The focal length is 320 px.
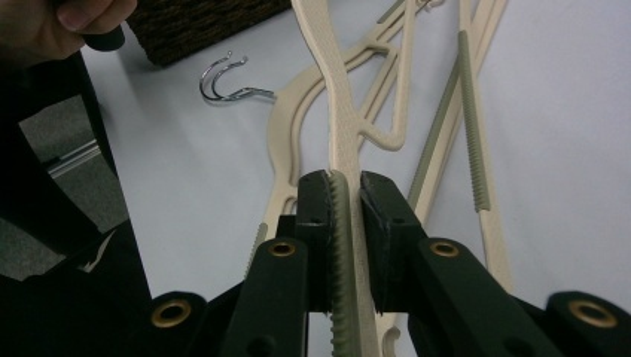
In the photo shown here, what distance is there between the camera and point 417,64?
253 millimetres

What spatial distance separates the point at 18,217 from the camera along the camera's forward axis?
0.400m

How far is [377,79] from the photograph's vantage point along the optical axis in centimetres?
25.0

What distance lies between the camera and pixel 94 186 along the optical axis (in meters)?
1.195

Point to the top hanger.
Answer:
(341,109)

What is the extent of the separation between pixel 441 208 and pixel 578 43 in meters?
0.175

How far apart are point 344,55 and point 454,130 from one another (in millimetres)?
112

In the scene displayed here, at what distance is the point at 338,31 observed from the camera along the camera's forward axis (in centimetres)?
29.4

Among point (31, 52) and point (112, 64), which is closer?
point (31, 52)

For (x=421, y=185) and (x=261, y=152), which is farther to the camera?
(x=261, y=152)

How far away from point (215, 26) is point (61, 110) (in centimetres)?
160.7

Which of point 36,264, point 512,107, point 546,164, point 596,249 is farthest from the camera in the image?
point 36,264

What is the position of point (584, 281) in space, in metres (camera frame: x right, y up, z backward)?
(0.129, -0.049, -0.153)

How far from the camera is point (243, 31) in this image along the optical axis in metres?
0.322

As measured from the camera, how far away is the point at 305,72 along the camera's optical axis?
26.4 cm

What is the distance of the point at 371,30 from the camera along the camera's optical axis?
11.07 inches

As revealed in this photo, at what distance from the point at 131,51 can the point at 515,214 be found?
378 mm

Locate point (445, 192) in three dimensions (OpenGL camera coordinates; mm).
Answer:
(78, -8, -191)
